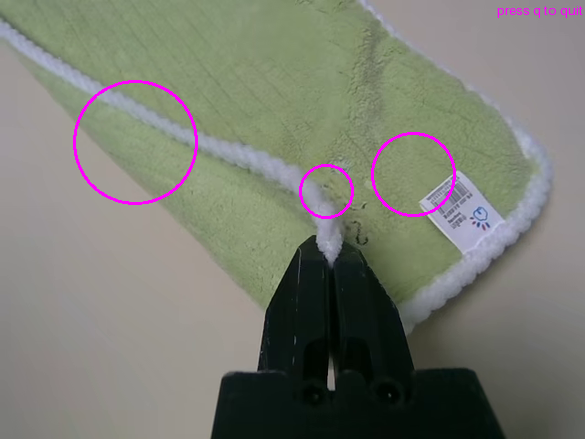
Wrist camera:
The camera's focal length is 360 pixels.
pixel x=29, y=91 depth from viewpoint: 0.27 meters
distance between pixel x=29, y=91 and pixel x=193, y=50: 0.16 meters
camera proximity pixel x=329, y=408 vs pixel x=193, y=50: pixel x=329, y=408
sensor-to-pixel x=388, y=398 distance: 0.07 meters
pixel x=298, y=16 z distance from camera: 0.20 meters
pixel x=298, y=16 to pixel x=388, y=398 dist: 0.20 meters
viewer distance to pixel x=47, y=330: 0.19 meters
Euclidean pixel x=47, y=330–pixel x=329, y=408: 0.19 meters
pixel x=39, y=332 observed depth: 0.19 meters
